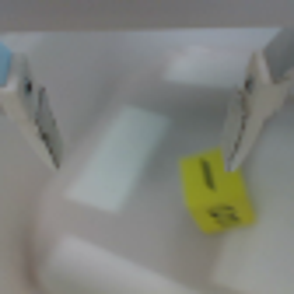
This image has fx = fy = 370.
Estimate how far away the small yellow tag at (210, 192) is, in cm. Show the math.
True size ≈ 3.5 cm
Endpoints: (186, 201), (242, 182)
Apparent size = √((242 − 186)² + (201 − 182)²) = 59 px
Depth = focal length × true size ÷ apparent size = 370 × 3.5 ÷ 59 = 21.9 cm
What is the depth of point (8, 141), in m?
0.308
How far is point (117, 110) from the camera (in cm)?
32.7
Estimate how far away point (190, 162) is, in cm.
23.7
